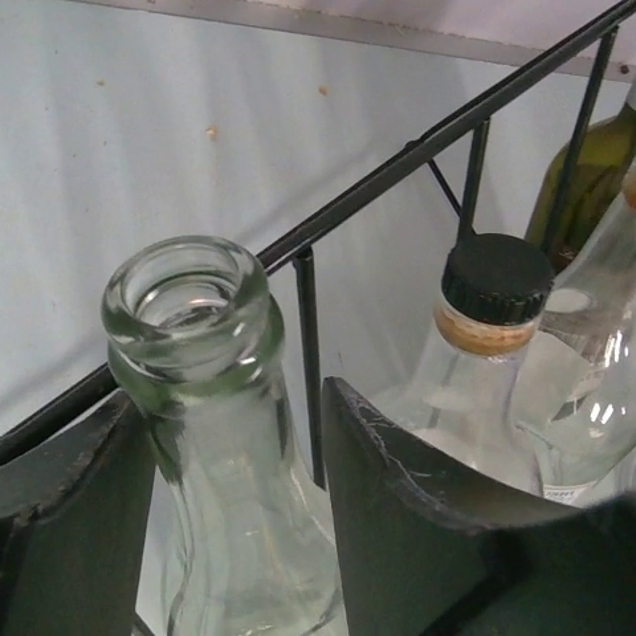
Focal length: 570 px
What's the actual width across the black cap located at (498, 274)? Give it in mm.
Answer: It measures about 26 mm.
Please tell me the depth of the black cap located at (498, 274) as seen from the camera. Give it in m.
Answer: Depth: 0.152 m.
